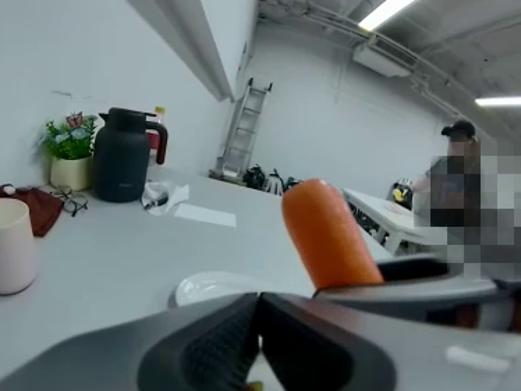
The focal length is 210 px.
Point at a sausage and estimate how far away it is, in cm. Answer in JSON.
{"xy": [330, 237], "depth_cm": 12.1}
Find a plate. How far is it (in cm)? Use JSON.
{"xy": [216, 287], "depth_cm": 29.0}
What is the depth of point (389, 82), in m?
3.47
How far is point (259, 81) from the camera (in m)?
3.42
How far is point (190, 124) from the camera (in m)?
1.64
